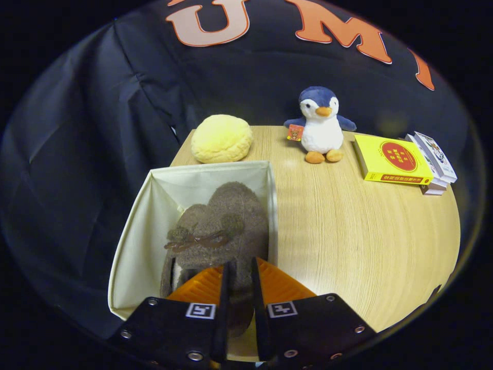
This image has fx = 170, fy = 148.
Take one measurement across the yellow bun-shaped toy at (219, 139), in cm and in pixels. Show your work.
Physical size ≈ 15.5 cm
Edges: (191, 139), (252, 139)
Apparent size = 252 - 191 = 61 px
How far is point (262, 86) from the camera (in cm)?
49.7
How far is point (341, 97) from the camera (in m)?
0.42
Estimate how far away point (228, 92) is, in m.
0.56
